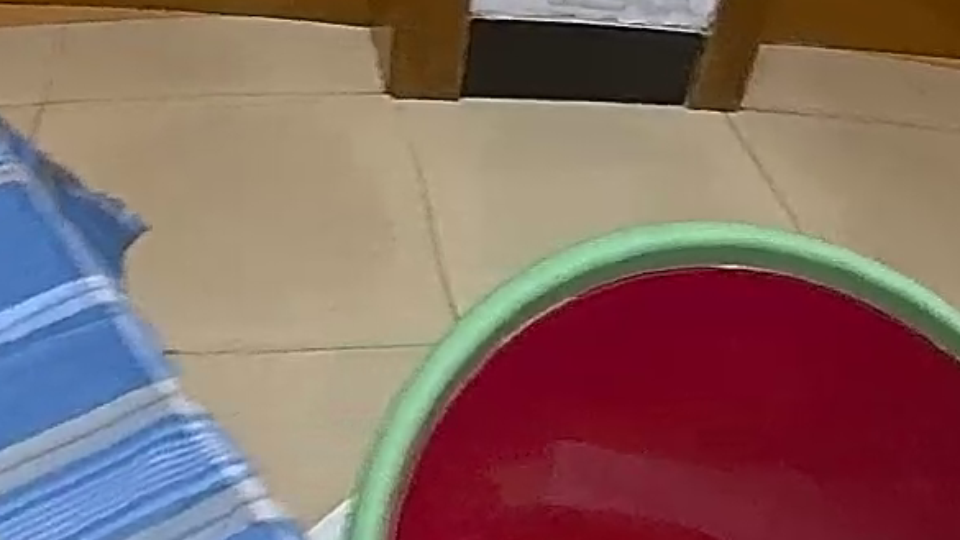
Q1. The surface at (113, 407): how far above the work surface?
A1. Its height is 0.0 centimetres.

